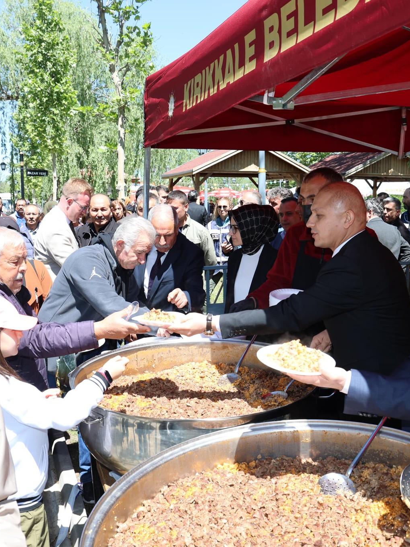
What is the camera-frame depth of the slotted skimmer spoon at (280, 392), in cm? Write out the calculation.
Opposite edges: (262, 398), (294, 380)
Actual size across the view ~ 22.1 cm
Size in pixels = sqrt((294 - 262)**2 + (398 - 380)**2) = 37 px
Focal length ~ 510 px
Distance from the camera = focal length * actual size / size in pixels = 510 * 22.1 / 37 = 304.6 cm
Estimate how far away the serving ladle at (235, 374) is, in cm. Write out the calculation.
Opposite edges: (256, 336), (218, 384)
Actual size across the view ~ 41.1 cm
Size in pixels = sqrt((256 - 218)**2 + (384 - 336)**2) = 61 px
Distance from the camera = focal length * actual size / size in pixels = 510 * 41.1 / 61 = 343.6 cm
